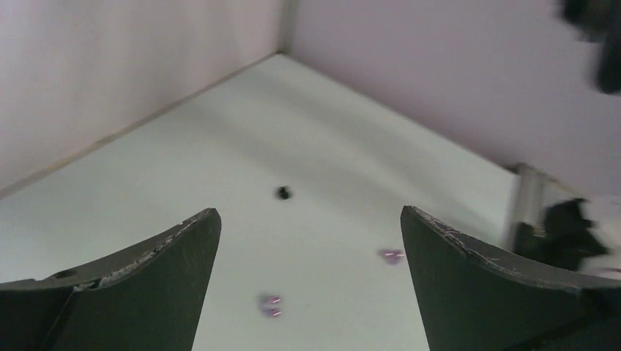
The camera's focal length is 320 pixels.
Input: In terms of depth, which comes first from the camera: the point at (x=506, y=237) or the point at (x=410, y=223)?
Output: The point at (x=410, y=223)
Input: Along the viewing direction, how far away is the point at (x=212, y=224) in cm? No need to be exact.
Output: Around 14cm
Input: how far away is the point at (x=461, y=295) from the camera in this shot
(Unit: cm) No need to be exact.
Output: Around 9cm
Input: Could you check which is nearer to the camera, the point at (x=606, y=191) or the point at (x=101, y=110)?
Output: The point at (x=101, y=110)
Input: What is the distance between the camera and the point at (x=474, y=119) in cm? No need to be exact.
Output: Around 78cm
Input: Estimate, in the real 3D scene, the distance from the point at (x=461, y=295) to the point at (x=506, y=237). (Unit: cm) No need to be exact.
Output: Around 62cm
